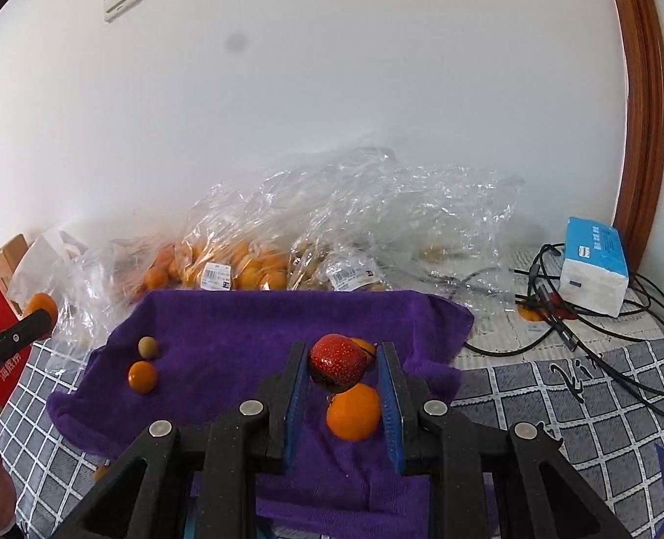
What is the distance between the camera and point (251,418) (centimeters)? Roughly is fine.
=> About 7 centimeters.
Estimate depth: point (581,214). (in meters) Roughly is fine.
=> About 0.35 meters.
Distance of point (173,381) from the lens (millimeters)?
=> About 258 millimeters.
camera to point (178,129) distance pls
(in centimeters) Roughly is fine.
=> About 39 centimeters.
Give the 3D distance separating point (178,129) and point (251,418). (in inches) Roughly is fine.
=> About 18 inches.
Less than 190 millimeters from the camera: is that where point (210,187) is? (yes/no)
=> No.
